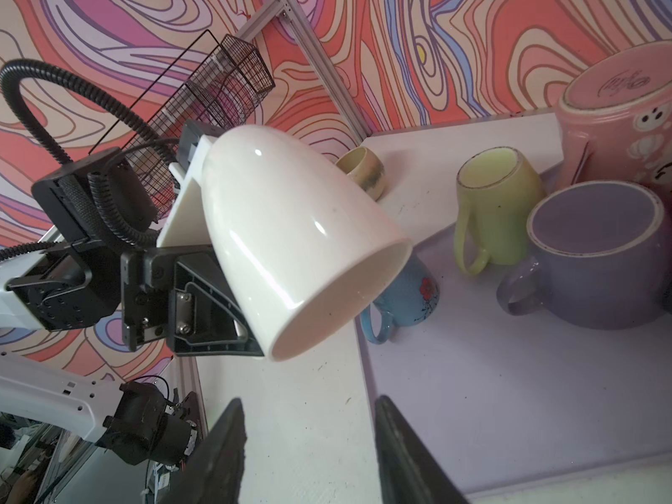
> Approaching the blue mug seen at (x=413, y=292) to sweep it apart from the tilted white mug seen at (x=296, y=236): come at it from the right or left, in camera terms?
left
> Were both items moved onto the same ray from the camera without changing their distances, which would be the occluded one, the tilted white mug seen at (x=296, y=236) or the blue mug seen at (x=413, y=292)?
the blue mug
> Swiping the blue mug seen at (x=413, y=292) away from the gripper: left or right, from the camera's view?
right
